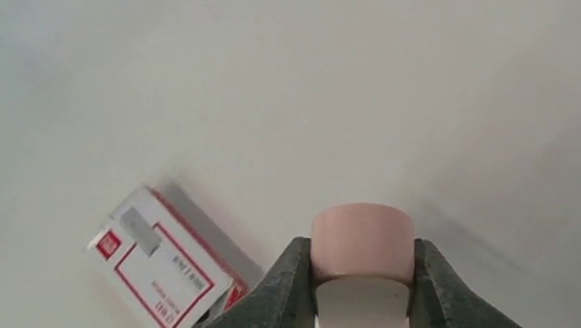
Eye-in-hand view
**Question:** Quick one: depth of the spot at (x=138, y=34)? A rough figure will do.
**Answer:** 34 centimeters

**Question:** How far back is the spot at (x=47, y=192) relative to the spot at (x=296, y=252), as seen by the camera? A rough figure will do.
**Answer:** 18 centimeters

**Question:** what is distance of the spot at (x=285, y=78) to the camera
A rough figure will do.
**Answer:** 30 centimeters

